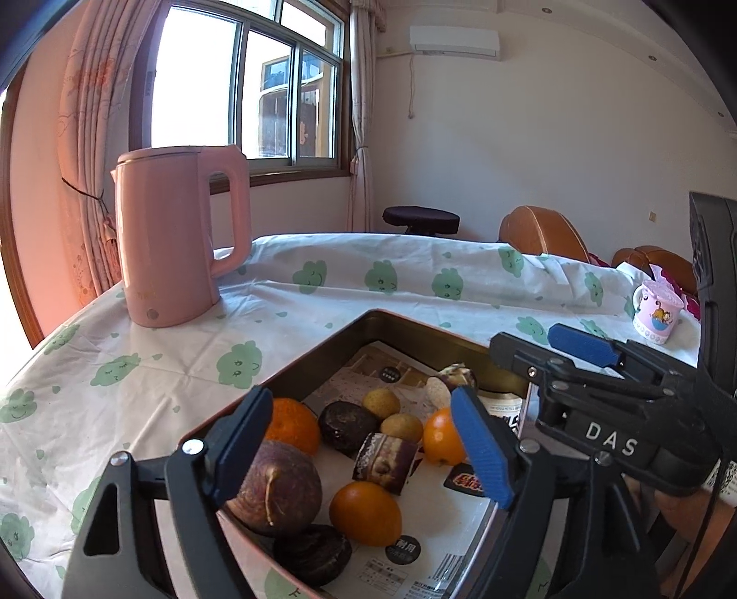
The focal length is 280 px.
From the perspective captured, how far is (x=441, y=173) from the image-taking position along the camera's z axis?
2.173 m

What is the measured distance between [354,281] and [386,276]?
0.144ft

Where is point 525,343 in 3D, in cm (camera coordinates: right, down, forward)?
(8.5, 1.4, 12.8)

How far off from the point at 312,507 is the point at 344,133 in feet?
8.027

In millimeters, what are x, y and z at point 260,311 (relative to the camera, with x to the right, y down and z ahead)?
(-121, -4, 327)

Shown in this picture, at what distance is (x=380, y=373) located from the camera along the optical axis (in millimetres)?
241

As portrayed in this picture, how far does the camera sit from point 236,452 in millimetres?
74

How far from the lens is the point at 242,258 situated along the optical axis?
0.336 metres

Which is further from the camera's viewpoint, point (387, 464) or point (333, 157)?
point (333, 157)

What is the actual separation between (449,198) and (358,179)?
0.813 m

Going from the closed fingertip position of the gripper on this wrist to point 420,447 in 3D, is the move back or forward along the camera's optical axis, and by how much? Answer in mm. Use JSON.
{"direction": "forward", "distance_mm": 41}

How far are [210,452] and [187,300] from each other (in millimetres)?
293

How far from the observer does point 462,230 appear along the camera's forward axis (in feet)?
7.670

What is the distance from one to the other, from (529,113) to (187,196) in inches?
103.57

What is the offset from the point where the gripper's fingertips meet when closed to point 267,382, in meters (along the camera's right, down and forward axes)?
(-0.057, 0.007, 0.033)

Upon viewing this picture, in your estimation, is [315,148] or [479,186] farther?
[479,186]

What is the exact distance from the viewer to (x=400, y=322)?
24.4 cm

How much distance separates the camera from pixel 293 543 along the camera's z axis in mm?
95

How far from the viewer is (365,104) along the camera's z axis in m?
1.792

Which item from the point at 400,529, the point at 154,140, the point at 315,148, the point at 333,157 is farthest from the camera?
the point at 333,157

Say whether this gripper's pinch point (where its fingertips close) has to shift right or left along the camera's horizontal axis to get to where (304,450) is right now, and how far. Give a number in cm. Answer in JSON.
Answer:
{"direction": "left", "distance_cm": 3.2}

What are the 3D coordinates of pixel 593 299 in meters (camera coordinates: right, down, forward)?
(0.395, -0.027, 0.358)

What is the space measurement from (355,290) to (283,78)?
1800 millimetres

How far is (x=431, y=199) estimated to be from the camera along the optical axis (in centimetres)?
231.5

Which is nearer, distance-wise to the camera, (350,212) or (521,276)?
(521,276)

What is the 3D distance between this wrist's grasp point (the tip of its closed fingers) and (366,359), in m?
0.123

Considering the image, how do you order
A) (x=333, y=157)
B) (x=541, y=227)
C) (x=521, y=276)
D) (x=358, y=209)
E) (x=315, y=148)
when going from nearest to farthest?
(x=521, y=276) → (x=541, y=227) → (x=315, y=148) → (x=333, y=157) → (x=358, y=209)
